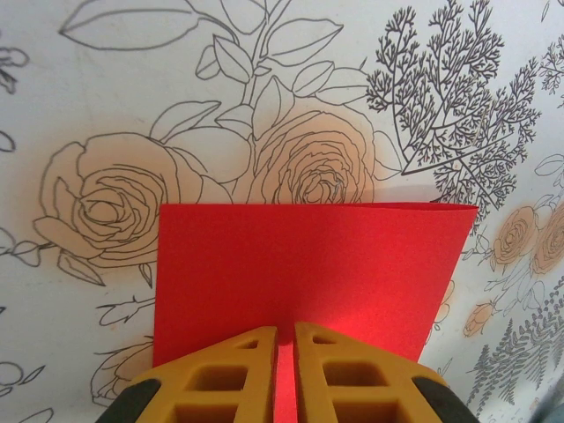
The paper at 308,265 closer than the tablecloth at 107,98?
nope
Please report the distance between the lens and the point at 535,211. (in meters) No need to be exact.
0.14 meters
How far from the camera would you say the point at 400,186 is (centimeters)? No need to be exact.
10 centimeters
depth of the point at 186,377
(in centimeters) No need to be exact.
6 centimeters
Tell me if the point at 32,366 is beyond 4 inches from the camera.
nope
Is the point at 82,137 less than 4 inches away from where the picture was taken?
yep
